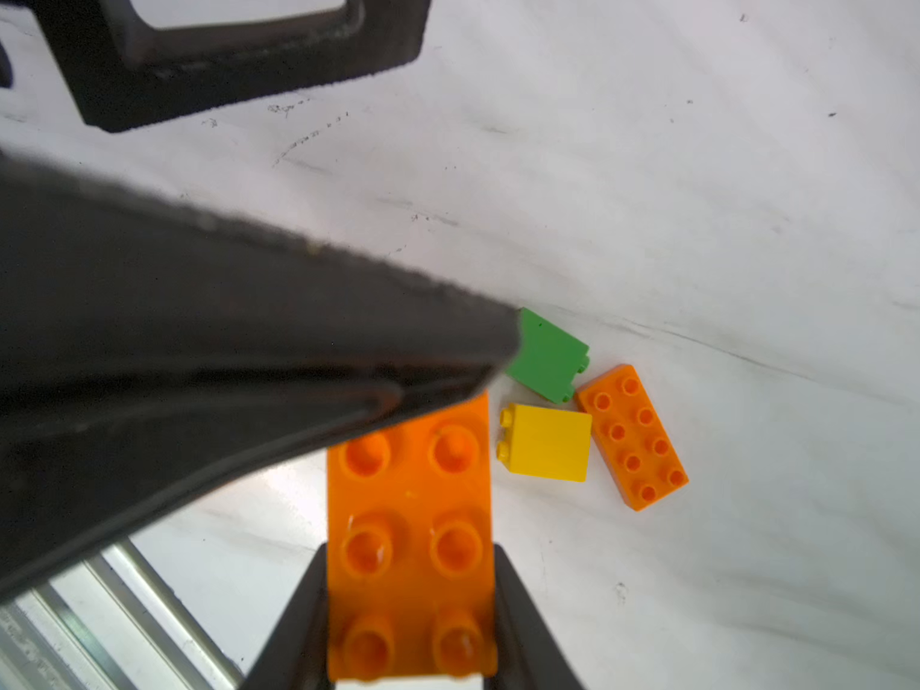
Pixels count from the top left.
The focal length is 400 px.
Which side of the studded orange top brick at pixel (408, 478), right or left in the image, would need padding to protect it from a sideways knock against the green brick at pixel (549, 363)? right
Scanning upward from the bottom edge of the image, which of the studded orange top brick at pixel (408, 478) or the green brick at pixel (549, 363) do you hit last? the green brick
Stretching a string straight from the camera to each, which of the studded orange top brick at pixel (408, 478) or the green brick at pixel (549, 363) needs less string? the studded orange top brick
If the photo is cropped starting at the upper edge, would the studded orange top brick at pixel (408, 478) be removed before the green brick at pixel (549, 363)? no
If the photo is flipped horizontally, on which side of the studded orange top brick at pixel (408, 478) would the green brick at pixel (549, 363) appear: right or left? left
